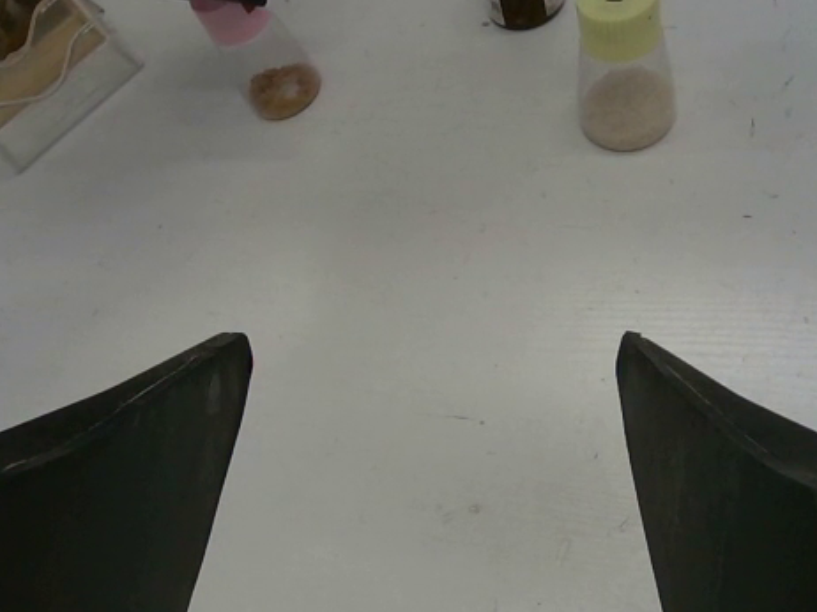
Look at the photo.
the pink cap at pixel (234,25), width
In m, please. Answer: My estimate is 0.03 metres.
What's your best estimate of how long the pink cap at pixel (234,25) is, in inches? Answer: Roughly 2 inches at its longest.
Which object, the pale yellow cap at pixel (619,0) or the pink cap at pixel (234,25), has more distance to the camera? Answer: The pink cap is the farther one.
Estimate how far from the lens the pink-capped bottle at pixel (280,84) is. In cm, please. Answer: 54 centimetres or so.
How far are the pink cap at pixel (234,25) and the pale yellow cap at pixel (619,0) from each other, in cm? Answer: Around 27 centimetres.
